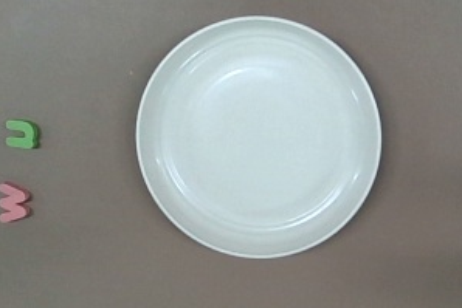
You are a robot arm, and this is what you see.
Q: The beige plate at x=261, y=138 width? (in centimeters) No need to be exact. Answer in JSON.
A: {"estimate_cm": 20}
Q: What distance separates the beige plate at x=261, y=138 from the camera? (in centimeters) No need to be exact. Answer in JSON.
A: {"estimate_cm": 51}
